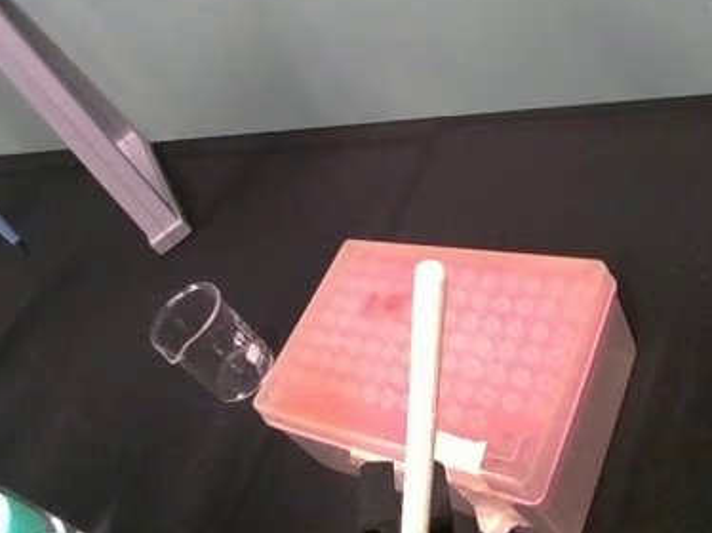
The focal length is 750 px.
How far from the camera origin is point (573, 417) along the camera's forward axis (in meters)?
0.23

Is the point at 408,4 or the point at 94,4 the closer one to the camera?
the point at 408,4

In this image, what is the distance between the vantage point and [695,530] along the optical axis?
24.2cm

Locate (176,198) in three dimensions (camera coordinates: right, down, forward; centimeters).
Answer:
(-12.5, -4.8, 52.2)

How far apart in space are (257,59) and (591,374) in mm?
736

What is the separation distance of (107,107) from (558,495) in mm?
463

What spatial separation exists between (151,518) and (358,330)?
0.492 feet

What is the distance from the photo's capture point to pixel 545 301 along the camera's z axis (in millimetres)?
255

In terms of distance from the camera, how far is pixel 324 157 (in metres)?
0.47

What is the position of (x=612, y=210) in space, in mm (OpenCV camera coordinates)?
(115, -25, 336)

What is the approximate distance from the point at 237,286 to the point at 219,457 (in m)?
0.11

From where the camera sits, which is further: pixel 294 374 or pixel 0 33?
pixel 0 33

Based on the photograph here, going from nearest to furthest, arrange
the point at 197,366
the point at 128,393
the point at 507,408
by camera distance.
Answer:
the point at 507,408 < the point at 197,366 < the point at 128,393

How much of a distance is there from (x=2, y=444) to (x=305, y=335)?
25.1 cm

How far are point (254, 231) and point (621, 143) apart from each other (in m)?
0.22

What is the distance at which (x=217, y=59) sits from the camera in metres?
0.93

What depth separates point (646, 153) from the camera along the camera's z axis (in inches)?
13.62

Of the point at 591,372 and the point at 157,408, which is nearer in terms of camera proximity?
the point at 591,372

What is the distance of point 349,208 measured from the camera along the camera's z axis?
0.43 m

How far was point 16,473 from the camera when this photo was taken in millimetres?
424

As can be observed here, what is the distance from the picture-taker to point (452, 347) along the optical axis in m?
0.26

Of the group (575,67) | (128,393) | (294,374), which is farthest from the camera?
(575,67)

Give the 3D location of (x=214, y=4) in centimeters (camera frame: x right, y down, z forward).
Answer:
(-16.4, -30.2, 84.4)
